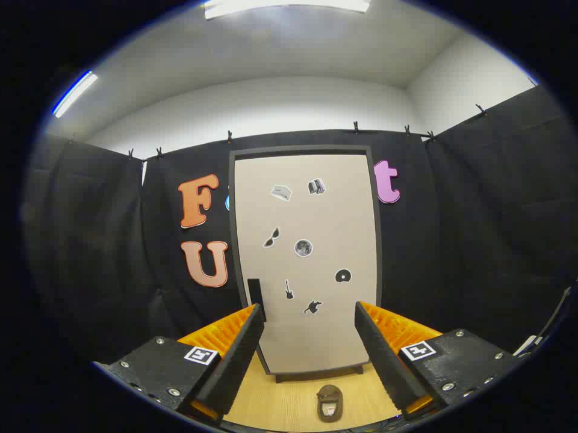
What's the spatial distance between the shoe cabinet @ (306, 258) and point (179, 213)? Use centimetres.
92.1 cm
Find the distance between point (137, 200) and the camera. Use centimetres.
102.2 cm
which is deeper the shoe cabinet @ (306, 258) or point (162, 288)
point (162, 288)
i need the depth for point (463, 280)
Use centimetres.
68.9 cm
